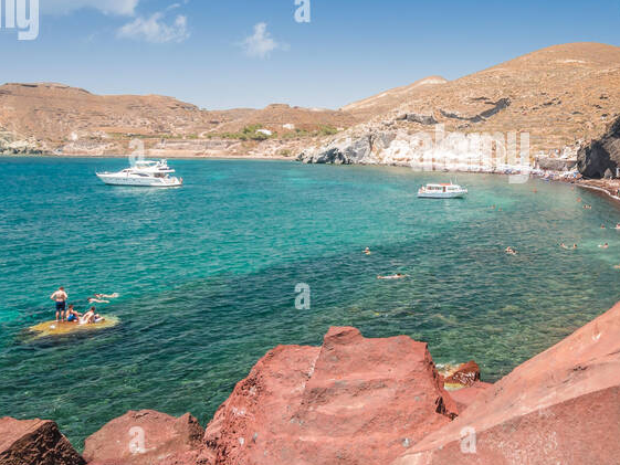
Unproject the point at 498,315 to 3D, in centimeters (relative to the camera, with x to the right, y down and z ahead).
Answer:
(896, 394, 2412)

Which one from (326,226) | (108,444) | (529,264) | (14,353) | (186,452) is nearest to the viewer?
(186,452)

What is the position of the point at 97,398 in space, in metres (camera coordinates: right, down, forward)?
(-6.04, 5.11, 19.82)

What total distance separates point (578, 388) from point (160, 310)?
25.0 meters

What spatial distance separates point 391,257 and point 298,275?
23.6 feet

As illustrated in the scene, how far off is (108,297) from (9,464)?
17.2 metres

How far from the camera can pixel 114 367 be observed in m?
22.1

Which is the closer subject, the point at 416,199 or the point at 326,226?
the point at 326,226

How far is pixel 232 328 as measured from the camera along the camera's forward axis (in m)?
25.3

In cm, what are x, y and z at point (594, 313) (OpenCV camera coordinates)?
(1343, 393, 2308)

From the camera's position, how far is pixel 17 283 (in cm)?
3601

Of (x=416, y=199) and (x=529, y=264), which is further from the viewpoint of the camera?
(x=416, y=199)

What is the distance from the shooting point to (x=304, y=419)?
9027mm

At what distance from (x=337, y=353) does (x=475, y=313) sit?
1655 cm

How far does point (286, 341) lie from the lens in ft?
75.6

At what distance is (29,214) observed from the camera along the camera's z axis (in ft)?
222

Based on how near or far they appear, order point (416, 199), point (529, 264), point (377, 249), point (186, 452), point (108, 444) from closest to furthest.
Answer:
point (186, 452), point (108, 444), point (529, 264), point (377, 249), point (416, 199)

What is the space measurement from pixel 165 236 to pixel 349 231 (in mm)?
14998

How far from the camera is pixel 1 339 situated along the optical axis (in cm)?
2623

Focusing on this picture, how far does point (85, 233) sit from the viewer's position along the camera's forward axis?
176ft

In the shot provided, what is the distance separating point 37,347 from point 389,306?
553 inches

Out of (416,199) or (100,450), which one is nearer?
(100,450)

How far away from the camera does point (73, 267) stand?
39.0 metres
